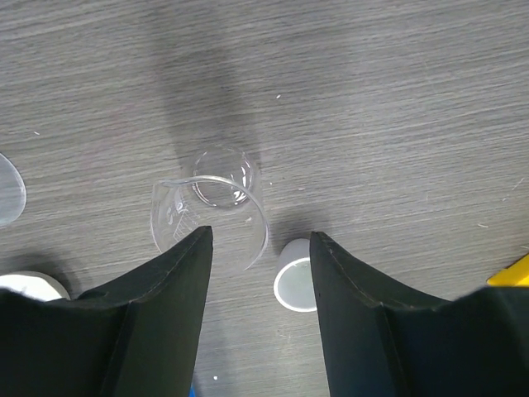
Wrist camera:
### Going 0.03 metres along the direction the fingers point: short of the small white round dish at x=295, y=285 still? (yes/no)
no

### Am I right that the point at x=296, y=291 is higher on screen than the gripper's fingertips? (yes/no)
no

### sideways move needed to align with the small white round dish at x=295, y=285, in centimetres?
right 2.4 centimetres

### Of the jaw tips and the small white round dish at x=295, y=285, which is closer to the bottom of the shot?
the small white round dish at x=295, y=285

